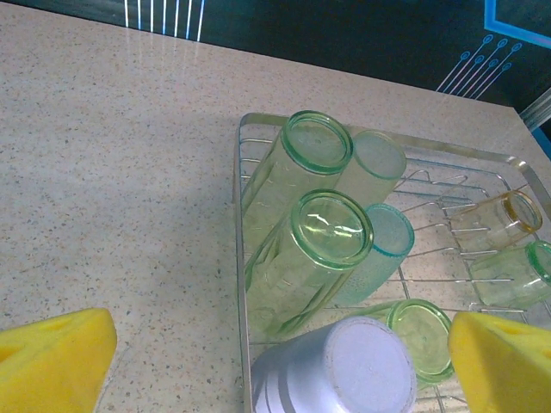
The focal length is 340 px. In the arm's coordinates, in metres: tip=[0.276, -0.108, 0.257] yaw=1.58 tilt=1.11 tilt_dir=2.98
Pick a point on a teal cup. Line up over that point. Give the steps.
Teal cup: at (380, 250)
Going straight down, the gripper lands at: (187, 401)
Gap right in the image ≈ 0.129 m
Gap up in the image ≈ 0.106 m
Image right, in the arm's axes = (cos(yaw), sin(yaw)) = (cos(1.58), sin(1.58)) = (-0.009, 1.000)
Image up, in the arm's axes = (-sin(yaw), cos(yaw)) = (-1.000, -0.009)
Move = gap right · image right + gap up · image up = 0.129 · (-0.009, 1.000) + 0.106 · (-1.000, -0.009) = (-0.107, 0.128) m
Goal = tip + move = (0.276, -0.108) + (-0.107, 0.128) = (0.169, 0.020) m
Length of the move = √((-0.107)² + 0.128²) = 0.167 m
Lined up before moving (within 0.02 m)? 0.167 ≥ 0.02, so no
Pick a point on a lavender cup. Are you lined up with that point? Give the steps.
Lavender cup: at (343, 370)
Going straight down, the gripper lands at: (187, 401)
Gap right in the image ≈ 0.066 m
Gap up in the image ≈ 0.006 m
Image right, in the arm's axes = (cos(yaw), sin(yaw)) = (cos(1.58), sin(1.58)) = (-0.009, 1.000)
Image up, in the arm's axes = (-sin(yaw), cos(yaw)) = (-1.000, -0.009)
Move = gap right · image right + gap up · image up = 0.066 · (-0.009, 1.000) + 0.006 · (-1.000, -0.009) = (-0.007, 0.066) m
Goal = tip + move = (0.276, -0.108) + (-0.007, 0.066) = (0.269, -0.042) m
Length of the move = √((-0.007)² + 0.066²) = 0.066 m
Lined up (within 0.02 m)? 0.066 ≥ 0.02, so no
